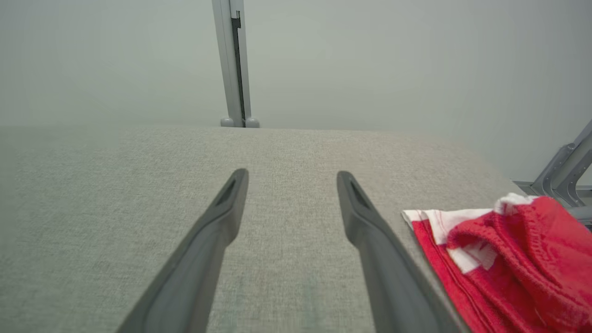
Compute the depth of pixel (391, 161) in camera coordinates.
From the viewpoint of this photo, pixel (391, 161) is 0.287 metres away.

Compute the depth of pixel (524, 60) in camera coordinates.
From the viewpoint of this photo, pixel (524, 60) is 0.517 metres away.

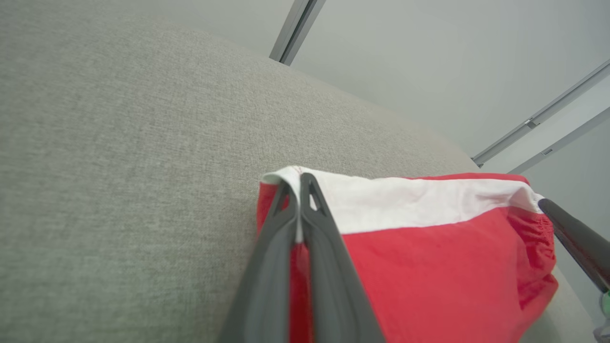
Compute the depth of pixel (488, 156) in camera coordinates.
From the viewpoint of this photo, pixel (488, 156) is 1.080 metres away.

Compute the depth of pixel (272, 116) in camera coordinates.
From the viewpoint of this photo, pixel (272, 116) is 0.203 metres away.

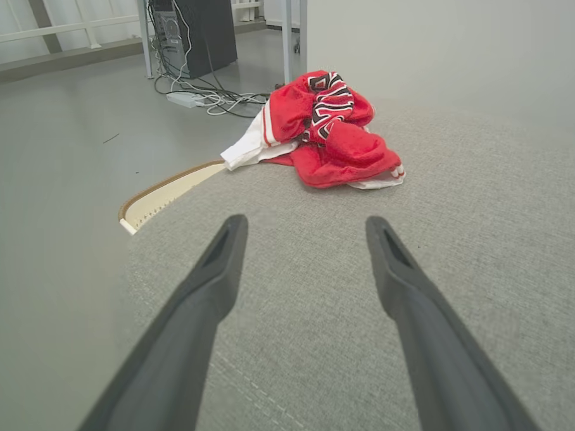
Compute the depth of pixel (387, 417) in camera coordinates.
From the viewpoint of this photo, pixel (387, 417) is 0.155 metres away.

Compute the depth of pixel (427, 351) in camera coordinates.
From the viewpoint of this photo, pixel (427, 351) is 0.060 metres away.

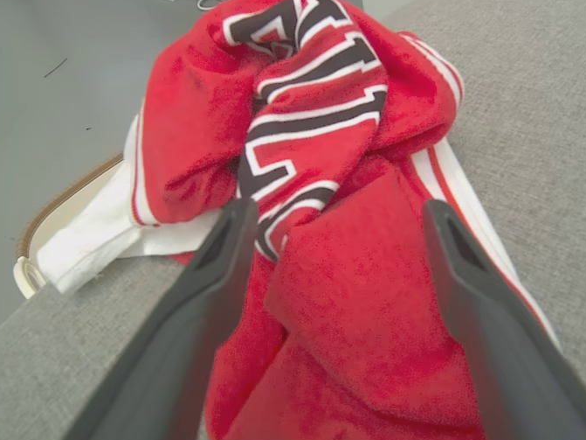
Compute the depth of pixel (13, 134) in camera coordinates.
From the viewpoint of this photo, pixel (13, 134) is 0.972 metres away.

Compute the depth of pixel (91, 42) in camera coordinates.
From the viewpoint of this photo, pixel (91, 42) is 1.167 metres away.

